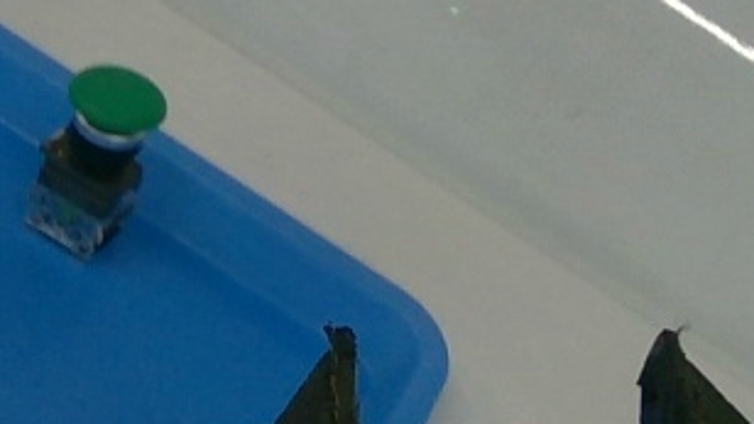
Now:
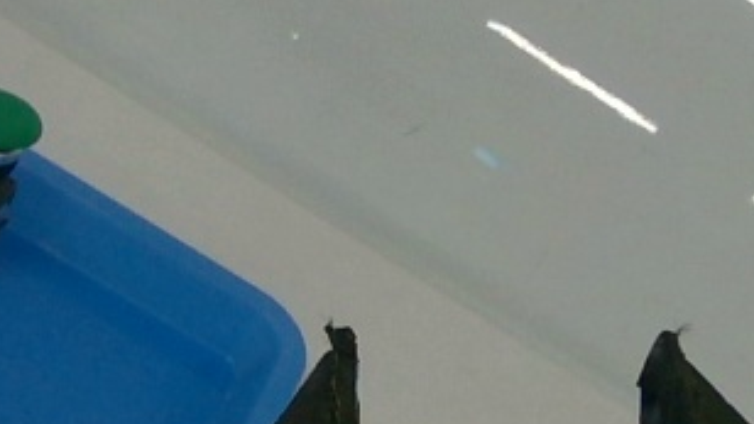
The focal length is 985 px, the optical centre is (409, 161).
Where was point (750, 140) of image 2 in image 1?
out of view
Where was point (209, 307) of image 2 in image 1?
[344, 306]
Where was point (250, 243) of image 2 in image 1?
[393, 235]
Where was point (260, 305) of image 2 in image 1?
[399, 305]
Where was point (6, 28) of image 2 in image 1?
[149, 4]
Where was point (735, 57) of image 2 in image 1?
out of view
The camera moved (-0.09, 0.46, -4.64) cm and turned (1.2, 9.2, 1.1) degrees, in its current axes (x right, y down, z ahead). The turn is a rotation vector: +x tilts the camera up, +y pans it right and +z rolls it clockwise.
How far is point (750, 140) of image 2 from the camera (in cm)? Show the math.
Same point in image 1: out of view, so can't triangulate
Depth ≈ 63.0 cm
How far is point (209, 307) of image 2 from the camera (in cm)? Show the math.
Same point in image 1: (344, 306)
Lens distortion: small
Corrected for the turn = (344, 306) rotated by (-1.2, -9.2, -1.1) degrees = (185, 334)
Disparity in y = 334 - 307 = 27 px
Pixels from centre = 334 - 161 = 173 px
Depth = (focal length · move down - pixels from centre · move ahead) / disparity = (985 · 0.46 - 173 · (-4.64)) / 27 = (453.1 - (-802.72)) / 27 = 1255.82 / 27 = 46.5 cm
